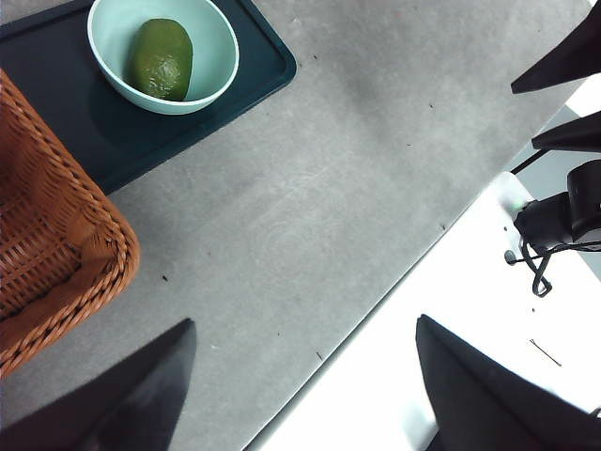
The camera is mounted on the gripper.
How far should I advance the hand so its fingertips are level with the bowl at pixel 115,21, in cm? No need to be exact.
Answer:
31 cm
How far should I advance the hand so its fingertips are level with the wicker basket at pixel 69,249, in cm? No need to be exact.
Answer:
20 cm
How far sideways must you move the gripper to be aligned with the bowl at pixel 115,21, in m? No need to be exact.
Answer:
0.17 m to the left
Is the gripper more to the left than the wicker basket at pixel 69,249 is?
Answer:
No
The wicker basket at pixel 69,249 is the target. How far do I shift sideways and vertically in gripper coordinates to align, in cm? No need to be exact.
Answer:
19 cm to the left, 6 cm down
